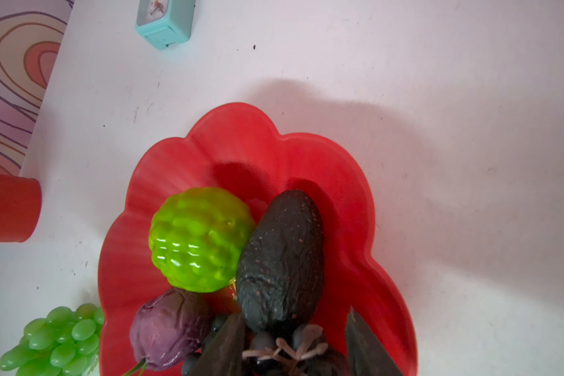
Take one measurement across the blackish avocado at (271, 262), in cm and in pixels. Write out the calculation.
Actual size ≈ 5.3 cm
Edge pixels: (238, 263), (323, 262)
Apparent size = √((323 − 238)² + (263 − 262)²) = 85 px
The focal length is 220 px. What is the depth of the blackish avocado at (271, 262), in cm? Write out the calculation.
Depth = focal length × actual size / apparent size = 220 × 5.3 / 85 = 13.7 cm
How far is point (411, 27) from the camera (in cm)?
17.3
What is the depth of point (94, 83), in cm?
35.5
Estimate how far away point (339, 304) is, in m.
0.14
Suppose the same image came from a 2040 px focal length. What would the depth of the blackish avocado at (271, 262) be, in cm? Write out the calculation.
Depth = focal length × actual size / apparent size = 2040 × 5.3 / 85 = 127.2 cm
